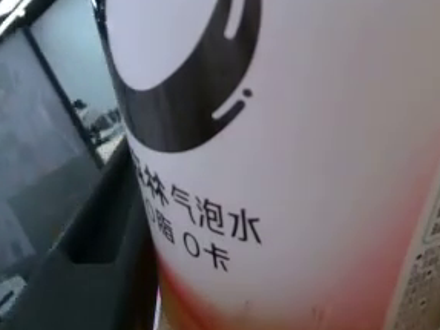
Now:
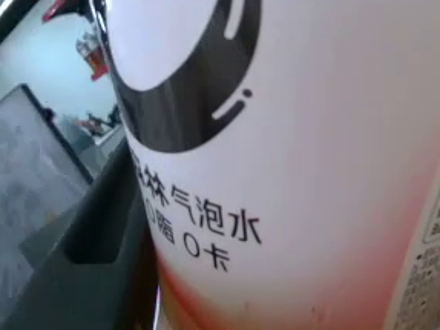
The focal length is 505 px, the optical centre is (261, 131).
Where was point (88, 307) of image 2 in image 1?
on the gripper
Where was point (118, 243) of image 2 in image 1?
on the gripper
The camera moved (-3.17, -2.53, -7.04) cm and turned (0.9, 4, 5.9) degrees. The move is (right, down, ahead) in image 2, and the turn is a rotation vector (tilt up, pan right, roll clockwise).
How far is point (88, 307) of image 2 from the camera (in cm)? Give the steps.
Match in image 1: it moves with the camera, so can't triangulate
Depth: about 7.4 cm
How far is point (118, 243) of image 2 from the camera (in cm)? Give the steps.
Match in image 1: it moves with the camera, so can't triangulate
Depth: about 8.7 cm
